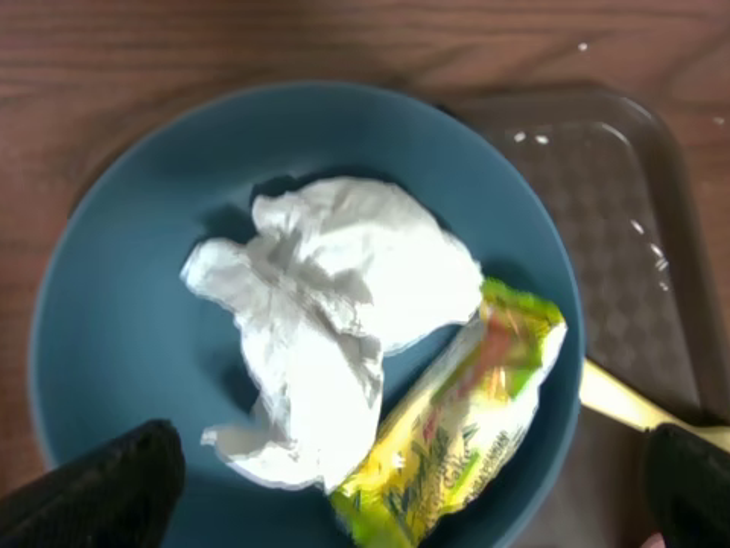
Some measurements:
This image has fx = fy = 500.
### Figure out the three-component gripper-frame offset to the brown tray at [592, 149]. A rough figure will do. Reply in plain English.
Travel 101 mm to the right, 14 mm up and 205 mm forward.

### Which way should I jog the tool to line it up with the bowl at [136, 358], left or right? Reply in plain English.
left

### Along the gripper's axis, how far is the bowl ahead of the jaws? A rough figure will do. Reply in plain English.
Still 87 mm.

